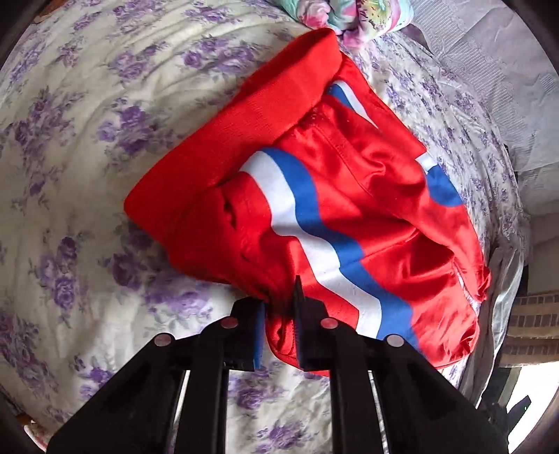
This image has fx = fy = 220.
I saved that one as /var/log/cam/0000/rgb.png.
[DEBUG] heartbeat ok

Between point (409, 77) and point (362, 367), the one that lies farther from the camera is point (409, 77).
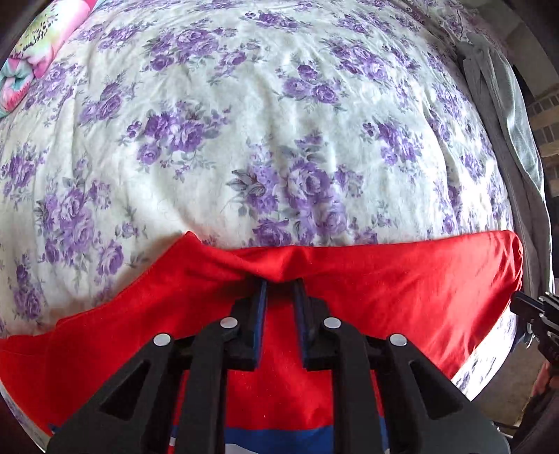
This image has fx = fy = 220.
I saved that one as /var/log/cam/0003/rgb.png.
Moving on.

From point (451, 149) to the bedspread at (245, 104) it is 21.6 centimeters.
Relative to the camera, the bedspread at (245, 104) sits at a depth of 11.9 centimeters.
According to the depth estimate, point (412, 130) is 14.6 centimeters from the camera.
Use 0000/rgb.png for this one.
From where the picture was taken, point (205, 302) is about 10.8 centimeters away.
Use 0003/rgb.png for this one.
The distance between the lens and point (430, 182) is 14.3 centimeters.
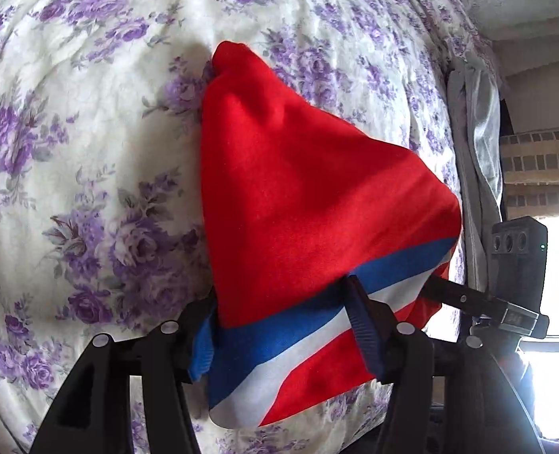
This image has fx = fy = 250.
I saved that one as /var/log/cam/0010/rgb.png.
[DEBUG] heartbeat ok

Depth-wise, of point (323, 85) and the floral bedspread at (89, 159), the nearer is the floral bedspread at (89, 159).
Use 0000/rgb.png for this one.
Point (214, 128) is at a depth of 10.5 centimeters.
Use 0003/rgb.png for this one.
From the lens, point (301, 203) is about 12.2 centimeters away.
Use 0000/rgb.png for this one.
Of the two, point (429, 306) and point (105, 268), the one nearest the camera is point (105, 268).
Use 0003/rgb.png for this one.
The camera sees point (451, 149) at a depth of 16.3 centimeters.
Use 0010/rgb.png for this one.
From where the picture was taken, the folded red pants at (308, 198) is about 10.1 centimeters away.
